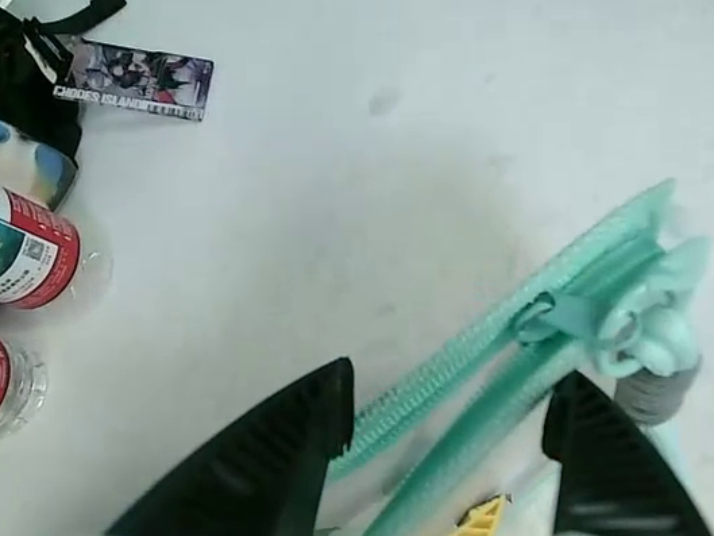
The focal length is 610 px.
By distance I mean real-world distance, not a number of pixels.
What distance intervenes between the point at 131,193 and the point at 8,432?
0.176 m

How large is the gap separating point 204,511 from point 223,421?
286 mm

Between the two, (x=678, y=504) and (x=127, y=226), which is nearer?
(x=678, y=504)

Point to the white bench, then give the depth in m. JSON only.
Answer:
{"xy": [351, 145], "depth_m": 0.405}

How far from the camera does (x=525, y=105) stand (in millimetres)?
375

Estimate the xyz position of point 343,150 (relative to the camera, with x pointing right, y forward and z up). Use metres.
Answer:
(-0.009, 0.405, 0.078)

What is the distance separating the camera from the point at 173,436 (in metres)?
0.371

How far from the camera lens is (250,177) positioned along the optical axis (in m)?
0.420

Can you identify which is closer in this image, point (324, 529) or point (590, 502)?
point (590, 502)

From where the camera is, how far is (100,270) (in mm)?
413

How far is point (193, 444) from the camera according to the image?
0.366m

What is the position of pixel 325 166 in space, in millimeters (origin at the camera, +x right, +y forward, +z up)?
(-20, 405, 67)

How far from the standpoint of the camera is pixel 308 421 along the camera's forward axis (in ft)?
0.373

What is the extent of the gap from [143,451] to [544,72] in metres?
0.339

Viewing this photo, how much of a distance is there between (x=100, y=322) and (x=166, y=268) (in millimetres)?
56

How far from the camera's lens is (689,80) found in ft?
1.139

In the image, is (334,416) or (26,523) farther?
(26,523)

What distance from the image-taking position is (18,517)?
0.384m
